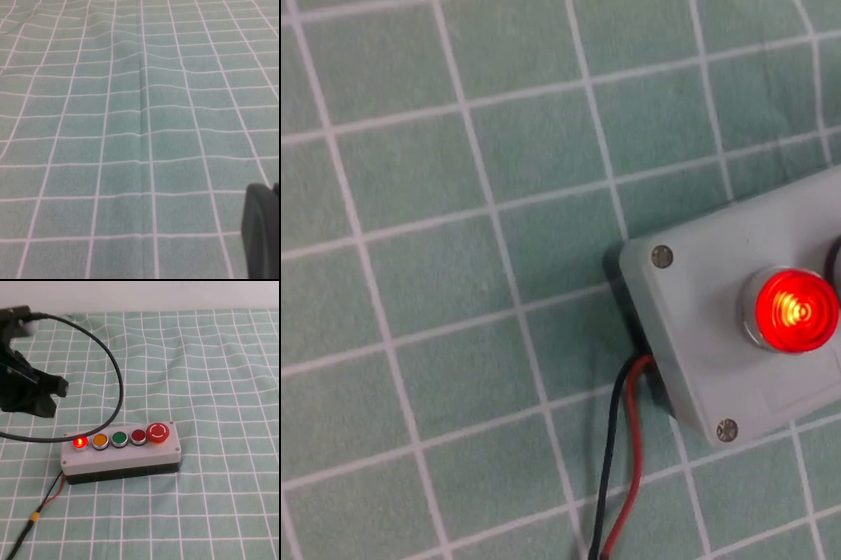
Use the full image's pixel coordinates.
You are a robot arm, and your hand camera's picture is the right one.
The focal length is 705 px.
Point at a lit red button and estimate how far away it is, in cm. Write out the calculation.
Location: (794, 310)
Edge pixels: (742, 310), (837, 310)
Apparent size = 837 - 742 = 95 px
Physical size ≈ 2.8 cm
Distance from the camera = focal length × physical size / apparent size = 705 × 2.8 / 95 = 20.8 cm
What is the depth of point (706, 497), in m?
0.28
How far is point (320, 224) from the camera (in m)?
0.25
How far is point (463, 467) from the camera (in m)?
0.26
